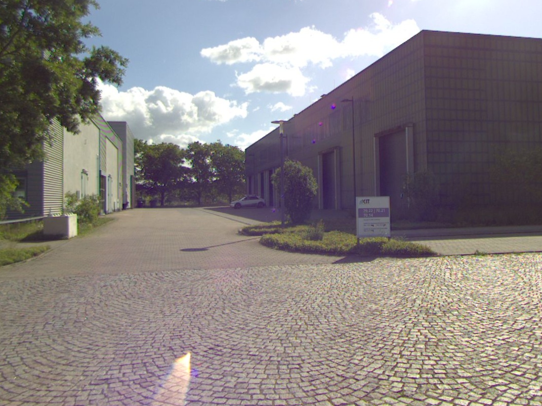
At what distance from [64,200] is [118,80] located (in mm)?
17105

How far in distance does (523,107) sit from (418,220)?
14.3 meters

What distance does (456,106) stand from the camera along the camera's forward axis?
28.2 m

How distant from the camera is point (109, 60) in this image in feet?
43.9

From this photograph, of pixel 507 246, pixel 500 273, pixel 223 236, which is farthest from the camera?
pixel 223 236

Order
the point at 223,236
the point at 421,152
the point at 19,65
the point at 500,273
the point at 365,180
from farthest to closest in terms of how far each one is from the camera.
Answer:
1. the point at 365,180
2. the point at 421,152
3. the point at 223,236
4. the point at 19,65
5. the point at 500,273

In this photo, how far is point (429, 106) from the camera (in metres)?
27.8

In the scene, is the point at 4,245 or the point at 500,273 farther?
the point at 4,245

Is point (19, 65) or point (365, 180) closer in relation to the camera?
point (19, 65)

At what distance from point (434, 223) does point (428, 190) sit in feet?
8.41

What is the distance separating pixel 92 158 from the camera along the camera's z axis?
40.7 metres

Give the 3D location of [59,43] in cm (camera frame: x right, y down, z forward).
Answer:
(-463, -337, 1098)

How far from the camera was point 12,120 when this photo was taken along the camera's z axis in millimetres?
12732

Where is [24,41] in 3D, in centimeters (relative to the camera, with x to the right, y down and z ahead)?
(-559, -353, 1138)

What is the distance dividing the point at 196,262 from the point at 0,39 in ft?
19.6

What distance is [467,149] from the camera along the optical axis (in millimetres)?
28280

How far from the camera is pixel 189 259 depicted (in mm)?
11420

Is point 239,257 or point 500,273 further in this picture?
point 239,257

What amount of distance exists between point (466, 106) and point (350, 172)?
12.7 meters

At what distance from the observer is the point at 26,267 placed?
430 inches

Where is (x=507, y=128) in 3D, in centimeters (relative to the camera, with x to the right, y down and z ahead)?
(1411, -424, 2892)

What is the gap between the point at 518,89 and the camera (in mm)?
29156

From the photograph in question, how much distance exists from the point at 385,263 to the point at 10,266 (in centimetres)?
787
